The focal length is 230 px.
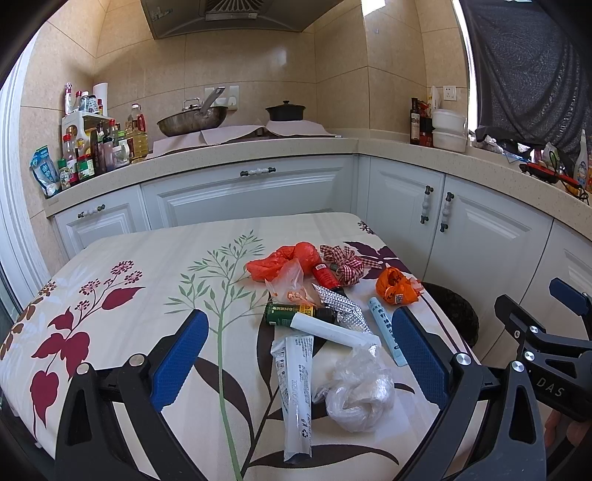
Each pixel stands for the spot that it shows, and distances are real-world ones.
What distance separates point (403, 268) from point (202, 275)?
310 mm

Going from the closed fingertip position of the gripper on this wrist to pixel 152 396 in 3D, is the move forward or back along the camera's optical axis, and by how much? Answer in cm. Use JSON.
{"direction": "back", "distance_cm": 7.8}

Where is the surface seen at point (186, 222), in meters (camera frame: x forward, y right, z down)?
(0.690, -0.375, -0.085)

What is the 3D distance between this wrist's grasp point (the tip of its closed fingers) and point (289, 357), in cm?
6.9

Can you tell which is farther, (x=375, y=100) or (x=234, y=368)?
(x=375, y=100)

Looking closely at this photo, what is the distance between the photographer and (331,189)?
86.4 centimetres

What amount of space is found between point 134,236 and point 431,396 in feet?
2.122

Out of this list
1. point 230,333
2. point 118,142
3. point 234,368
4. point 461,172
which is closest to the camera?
point 234,368

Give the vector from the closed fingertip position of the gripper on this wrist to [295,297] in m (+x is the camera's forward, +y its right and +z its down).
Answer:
(0.103, -0.003, 0.016)

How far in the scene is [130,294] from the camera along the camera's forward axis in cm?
27.9

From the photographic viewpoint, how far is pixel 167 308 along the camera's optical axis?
0.259m

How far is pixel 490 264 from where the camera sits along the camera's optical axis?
44.0 centimetres

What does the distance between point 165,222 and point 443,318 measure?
0.775 metres

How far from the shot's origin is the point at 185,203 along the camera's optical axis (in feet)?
2.176

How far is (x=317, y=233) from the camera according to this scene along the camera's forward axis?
44.8 centimetres

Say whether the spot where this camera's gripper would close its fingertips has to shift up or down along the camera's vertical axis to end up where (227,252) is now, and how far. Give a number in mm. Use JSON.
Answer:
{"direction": "up", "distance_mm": 27}

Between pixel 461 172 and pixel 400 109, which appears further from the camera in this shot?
pixel 400 109

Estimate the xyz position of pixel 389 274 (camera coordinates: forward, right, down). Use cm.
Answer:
(25.8, 11.0, 3.1)

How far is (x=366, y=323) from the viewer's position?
0.227 meters

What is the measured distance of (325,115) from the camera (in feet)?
3.792

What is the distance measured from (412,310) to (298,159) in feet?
2.144

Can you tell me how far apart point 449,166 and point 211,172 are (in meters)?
0.699

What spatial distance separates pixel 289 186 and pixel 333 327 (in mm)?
653

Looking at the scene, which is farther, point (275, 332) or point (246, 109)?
point (246, 109)

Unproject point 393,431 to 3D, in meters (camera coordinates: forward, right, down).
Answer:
(0.125, 0.075, 0.145)

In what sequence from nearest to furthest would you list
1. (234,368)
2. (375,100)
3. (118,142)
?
(234,368) < (118,142) < (375,100)

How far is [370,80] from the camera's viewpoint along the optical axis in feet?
2.533
